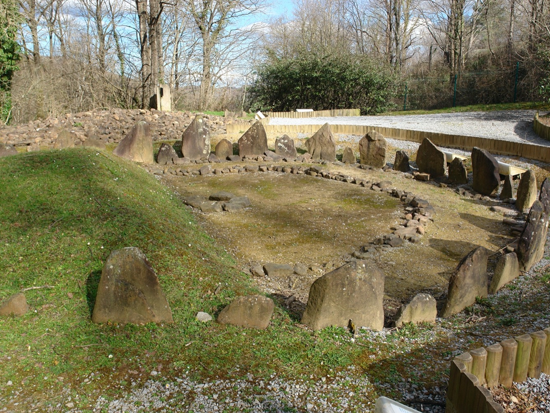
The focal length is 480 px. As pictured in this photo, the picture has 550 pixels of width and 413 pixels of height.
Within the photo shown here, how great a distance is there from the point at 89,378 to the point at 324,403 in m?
1.58

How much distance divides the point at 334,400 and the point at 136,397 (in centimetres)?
127

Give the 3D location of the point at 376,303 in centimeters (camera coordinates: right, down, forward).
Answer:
(88, 84, 415)

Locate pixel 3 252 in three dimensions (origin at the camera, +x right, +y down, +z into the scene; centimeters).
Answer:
(-267, 46, 477)

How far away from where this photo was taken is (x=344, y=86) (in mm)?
23797

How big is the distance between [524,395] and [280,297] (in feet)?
8.01

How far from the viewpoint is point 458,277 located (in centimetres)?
454

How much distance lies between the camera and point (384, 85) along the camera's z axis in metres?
24.1

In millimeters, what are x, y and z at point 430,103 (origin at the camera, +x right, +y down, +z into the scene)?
(8266, -5447, 25369)

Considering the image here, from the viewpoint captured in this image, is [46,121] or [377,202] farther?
[46,121]

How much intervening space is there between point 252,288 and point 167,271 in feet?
2.90

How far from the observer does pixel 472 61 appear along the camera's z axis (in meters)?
27.4

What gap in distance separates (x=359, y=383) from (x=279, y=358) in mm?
620

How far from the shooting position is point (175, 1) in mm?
20422

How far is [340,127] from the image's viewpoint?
15464mm

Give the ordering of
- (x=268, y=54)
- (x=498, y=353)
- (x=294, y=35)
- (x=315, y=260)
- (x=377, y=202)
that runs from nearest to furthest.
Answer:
(x=498, y=353) < (x=315, y=260) < (x=377, y=202) < (x=268, y=54) < (x=294, y=35)

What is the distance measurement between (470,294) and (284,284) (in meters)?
1.95

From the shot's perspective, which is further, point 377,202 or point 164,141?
point 164,141

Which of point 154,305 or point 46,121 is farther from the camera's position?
point 46,121

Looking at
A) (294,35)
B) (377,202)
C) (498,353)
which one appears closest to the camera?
(498,353)

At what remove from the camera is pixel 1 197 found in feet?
19.6

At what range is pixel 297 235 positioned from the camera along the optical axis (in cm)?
699

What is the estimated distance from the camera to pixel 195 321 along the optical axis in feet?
13.2
